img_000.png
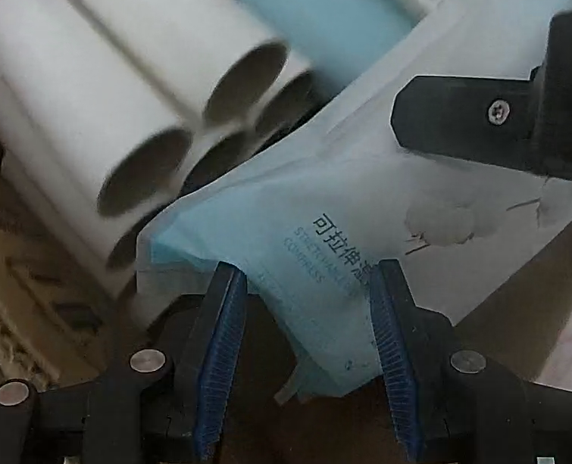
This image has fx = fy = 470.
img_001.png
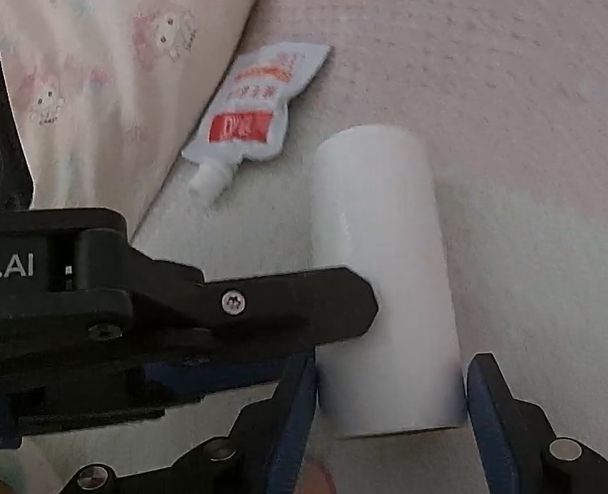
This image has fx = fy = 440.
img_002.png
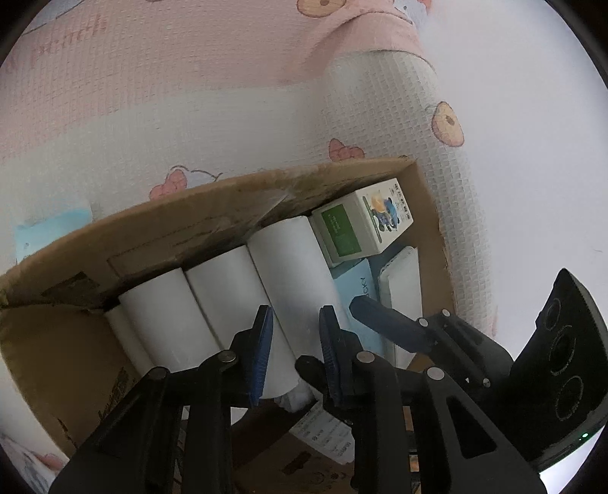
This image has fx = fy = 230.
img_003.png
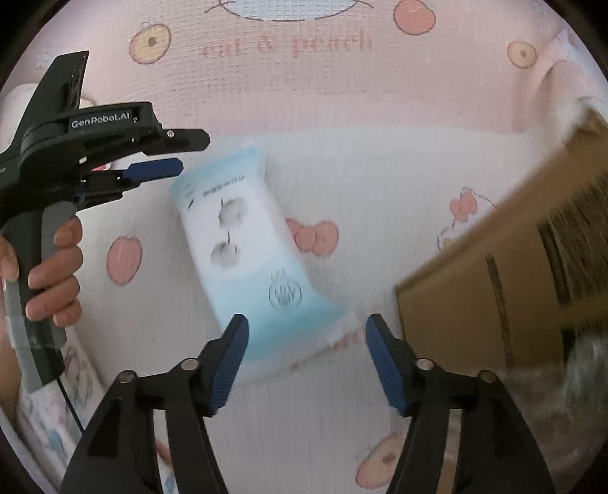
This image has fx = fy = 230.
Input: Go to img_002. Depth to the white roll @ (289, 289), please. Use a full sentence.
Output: From the look of it, the white roll @ (289, 289) is 13.3 centimetres from the camera.
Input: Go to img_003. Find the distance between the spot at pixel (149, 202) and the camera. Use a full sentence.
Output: The spot at pixel (149, 202) lies at roughly 28.9 centimetres from the camera.
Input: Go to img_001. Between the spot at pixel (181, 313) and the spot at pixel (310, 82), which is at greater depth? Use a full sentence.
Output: Between the spot at pixel (181, 313) and the spot at pixel (310, 82), the greater distance from the camera belongs to the spot at pixel (310, 82).
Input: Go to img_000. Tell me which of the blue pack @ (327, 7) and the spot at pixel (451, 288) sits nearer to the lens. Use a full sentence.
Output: Weighing the blue pack @ (327, 7) against the spot at pixel (451, 288) for camera distance, the nearer is the spot at pixel (451, 288).
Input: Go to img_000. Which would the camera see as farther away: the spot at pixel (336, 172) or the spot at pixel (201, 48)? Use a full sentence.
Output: Given the spot at pixel (336, 172) and the spot at pixel (201, 48), the farther one from the lens is the spot at pixel (201, 48).
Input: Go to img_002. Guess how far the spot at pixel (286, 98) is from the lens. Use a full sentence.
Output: The spot at pixel (286, 98) is at a depth of 30.7 centimetres.
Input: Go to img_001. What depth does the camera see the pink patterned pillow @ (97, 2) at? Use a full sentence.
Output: The pink patterned pillow @ (97, 2) is at a depth of 21.7 centimetres.
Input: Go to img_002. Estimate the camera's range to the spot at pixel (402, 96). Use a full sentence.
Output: The z-distance from the camera to the spot at pixel (402, 96) is 19.8 centimetres.
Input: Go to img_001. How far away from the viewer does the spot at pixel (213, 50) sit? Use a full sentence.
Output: The spot at pixel (213, 50) has a depth from the camera of 24.1 centimetres.
